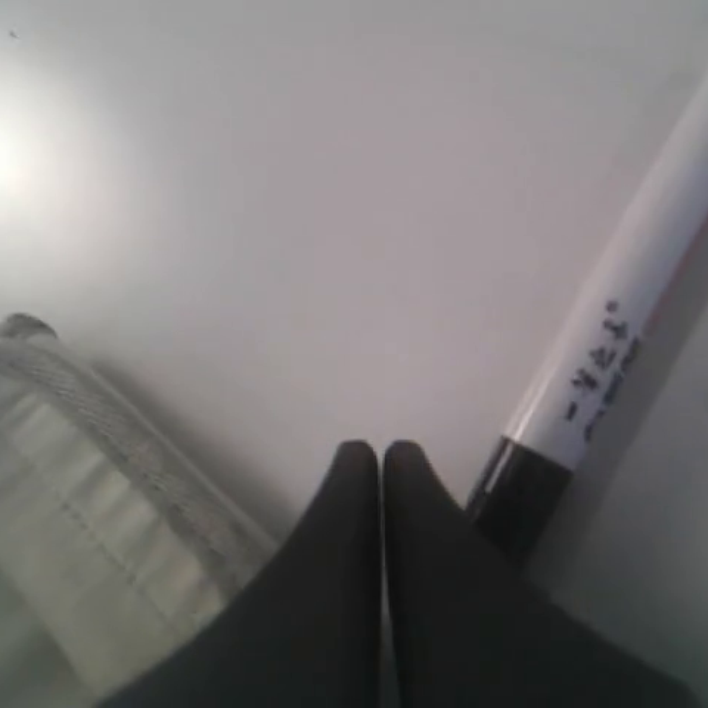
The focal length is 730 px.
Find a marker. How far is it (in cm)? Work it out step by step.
Position in the image: (536, 457)
Endpoints: (608, 247), (670, 281)
Apparent size = √((670 - 608)² + (281 - 247)²) = 71 px
Actual size ≈ 1.3 cm
Distance = focal length × actual size / apparent size = 730 × 1.3 / 71 = 13.4 cm
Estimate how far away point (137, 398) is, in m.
0.183
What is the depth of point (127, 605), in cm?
12.4
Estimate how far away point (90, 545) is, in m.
0.133
